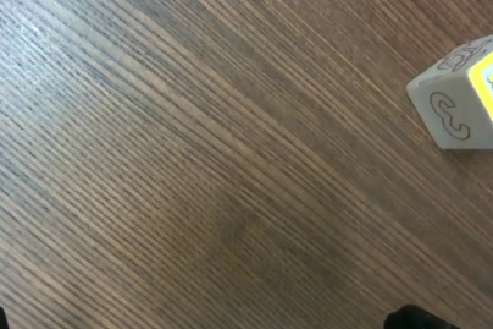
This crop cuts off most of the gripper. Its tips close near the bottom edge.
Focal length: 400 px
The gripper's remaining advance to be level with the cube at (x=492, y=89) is 0.055 m.
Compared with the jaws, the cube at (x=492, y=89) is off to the right.
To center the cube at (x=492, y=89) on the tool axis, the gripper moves 0.092 m right and 0.045 m up.
